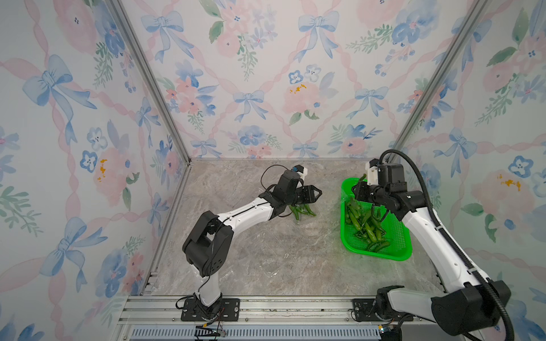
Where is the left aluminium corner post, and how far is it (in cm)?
(128, 23), 74.0 cm
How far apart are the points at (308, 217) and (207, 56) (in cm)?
80.6
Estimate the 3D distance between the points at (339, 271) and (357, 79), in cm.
80.7
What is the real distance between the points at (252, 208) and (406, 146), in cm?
96.1
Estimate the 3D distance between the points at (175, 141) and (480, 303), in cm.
124.1
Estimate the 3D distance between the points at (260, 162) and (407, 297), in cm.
89.2
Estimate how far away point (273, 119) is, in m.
1.065
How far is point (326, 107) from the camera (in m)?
1.015
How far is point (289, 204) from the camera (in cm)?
76.5
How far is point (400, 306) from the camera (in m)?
0.609
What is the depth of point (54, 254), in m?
0.512
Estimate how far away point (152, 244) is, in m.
0.933
